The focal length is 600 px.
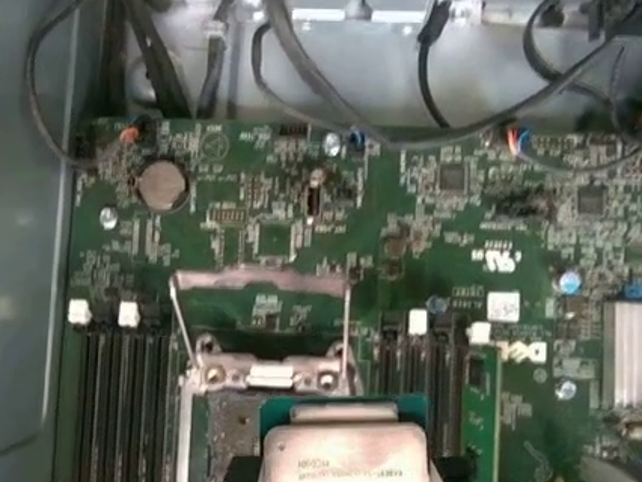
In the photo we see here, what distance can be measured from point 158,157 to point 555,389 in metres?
0.192

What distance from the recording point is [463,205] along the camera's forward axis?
0.829 feet

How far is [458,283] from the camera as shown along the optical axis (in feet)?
0.819

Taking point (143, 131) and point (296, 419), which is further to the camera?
point (143, 131)

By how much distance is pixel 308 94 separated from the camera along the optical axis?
0.271 meters

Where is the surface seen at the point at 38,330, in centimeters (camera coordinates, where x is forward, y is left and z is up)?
(23.6, 11.3, -3.6)

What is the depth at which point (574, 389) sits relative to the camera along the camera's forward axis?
9.54 inches

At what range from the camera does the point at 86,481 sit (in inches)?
9.61

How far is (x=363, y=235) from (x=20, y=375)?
0.477 feet

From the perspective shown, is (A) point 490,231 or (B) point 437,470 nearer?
(B) point 437,470

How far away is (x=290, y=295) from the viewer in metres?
0.250

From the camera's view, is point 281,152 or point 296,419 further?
point 281,152

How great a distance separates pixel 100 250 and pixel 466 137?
0.163 meters

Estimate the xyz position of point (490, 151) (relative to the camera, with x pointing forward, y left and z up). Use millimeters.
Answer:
(255, -72, 38)

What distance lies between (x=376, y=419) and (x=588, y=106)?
0.604ft

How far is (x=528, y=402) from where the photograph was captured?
0.803ft

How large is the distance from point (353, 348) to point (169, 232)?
0.092 metres

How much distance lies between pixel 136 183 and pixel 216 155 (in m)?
0.035

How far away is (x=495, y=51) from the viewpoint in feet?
0.892

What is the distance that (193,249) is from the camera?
254 mm

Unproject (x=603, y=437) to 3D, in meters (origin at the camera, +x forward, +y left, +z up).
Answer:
(0.242, -0.115, -0.080)
